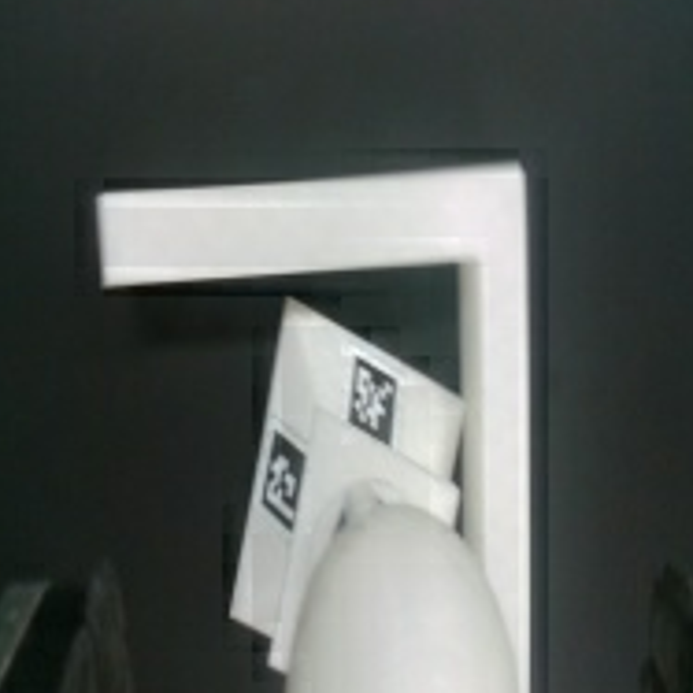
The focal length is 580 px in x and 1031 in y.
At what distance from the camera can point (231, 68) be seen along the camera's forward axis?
0.264 meters

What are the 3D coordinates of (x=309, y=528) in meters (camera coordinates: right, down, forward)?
(-0.013, 0.037, 0.212)

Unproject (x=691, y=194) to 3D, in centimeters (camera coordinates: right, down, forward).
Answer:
(17.1, -4.2, 29.1)

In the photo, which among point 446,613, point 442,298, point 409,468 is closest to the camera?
point 446,613

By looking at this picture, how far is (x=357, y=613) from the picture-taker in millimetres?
137

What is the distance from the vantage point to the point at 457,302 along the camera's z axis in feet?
0.916

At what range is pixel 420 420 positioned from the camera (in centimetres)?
26.9

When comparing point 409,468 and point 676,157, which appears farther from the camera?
point 676,157

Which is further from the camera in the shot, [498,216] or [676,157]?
[676,157]

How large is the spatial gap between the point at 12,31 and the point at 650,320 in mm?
304

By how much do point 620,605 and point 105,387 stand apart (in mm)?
256

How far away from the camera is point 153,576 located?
270 mm

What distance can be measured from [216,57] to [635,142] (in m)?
0.201

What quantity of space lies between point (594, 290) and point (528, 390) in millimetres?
43

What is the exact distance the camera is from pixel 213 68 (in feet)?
0.862

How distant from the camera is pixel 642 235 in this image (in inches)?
11.38

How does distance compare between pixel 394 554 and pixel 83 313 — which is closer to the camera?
pixel 394 554

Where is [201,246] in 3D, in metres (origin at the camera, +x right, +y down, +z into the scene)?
(-0.058, -0.023, 0.235)

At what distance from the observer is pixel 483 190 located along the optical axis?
0.253m

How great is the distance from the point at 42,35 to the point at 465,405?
20.9 centimetres

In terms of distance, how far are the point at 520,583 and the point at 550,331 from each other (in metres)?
0.072

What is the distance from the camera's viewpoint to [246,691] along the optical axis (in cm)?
27.6

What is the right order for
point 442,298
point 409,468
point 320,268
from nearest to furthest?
point 409,468
point 320,268
point 442,298
